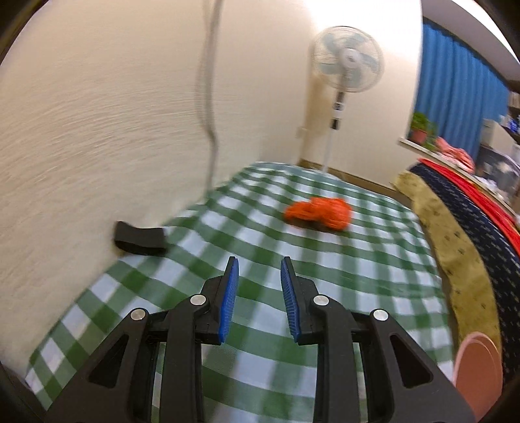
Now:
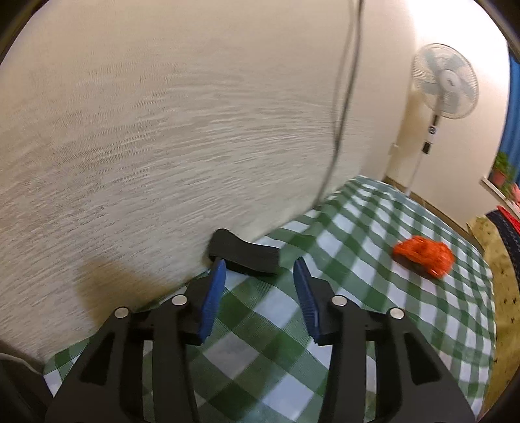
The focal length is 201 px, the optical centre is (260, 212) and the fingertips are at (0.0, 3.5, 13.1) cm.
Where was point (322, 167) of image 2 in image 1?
[202, 160]
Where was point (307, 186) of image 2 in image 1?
[191, 179]
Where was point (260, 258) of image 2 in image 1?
[151, 239]
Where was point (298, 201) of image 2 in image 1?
[185, 193]
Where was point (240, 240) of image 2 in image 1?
[133, 227]
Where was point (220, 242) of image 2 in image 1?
[122, 232]
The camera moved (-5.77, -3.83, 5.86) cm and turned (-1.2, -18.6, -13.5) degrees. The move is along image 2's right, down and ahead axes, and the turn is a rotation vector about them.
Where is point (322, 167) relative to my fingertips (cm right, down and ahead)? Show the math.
Same point in image 1: (202, 160)
Lens distortion: too large to triangulate
Depth by eye ≈ 27.7 cm
Right of the camera ≈ 9.1 cm
Down from the camera ≈ -6.6 cm
From the fingertips = (right, down, depth) − fingertips = (9.1, -6.6, 27.7) − (0.0, 3.5, 13.1) = (9.1, -10.1, 14.6) cm
Would the fingertips close on that exact spot? no
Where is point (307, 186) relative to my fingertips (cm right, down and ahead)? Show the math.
Same point in image 1: (191, 179)
Lens distortion: too large to triangulate
Depth by eye ≈ 27.2 cm
Right of the camera ≈ 6.6 cm
Down from the camera ≈ -3.6 cm
From the fingertips = (right, down, depth) − fingertips = (6.6, -3.6, 27.2) − (0.0, 3.5, 13.1) = (6.6, -7.1, 14.1) cm
Would the fingertips close on that exact spot? no
